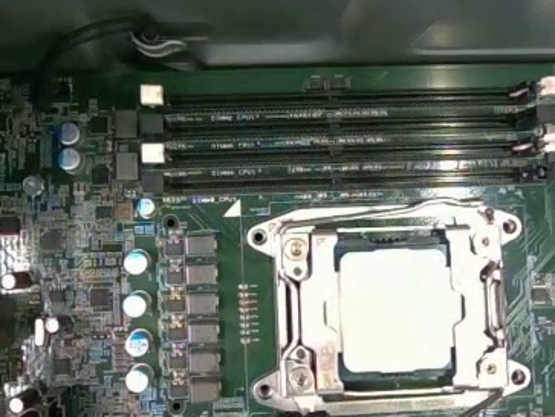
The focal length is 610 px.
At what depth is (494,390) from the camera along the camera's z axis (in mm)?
225

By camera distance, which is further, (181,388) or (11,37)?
(181,388)

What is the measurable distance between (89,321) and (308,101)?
0.372 feet

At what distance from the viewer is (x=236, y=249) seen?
0.729ft

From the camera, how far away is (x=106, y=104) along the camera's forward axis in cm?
22.1

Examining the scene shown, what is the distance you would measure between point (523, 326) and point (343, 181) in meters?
0.09

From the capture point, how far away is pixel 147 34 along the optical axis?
19.5 centimetres

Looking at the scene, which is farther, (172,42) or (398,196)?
(398,196)

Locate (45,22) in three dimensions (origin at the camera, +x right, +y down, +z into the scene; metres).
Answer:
(-0.069, -0.056, 0.177)

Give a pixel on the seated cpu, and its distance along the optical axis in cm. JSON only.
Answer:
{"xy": [392, 310], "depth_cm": 21.8}

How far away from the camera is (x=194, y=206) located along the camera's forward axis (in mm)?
222

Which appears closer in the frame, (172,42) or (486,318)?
(172,42)

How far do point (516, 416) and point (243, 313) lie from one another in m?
0.11

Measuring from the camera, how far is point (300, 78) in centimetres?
22.7

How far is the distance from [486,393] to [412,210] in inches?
2.89

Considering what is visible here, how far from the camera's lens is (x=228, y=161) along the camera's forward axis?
221mm

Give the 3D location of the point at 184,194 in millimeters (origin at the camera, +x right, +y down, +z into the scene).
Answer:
(-34, -5, 221)

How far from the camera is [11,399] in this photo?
20.3 centimetres
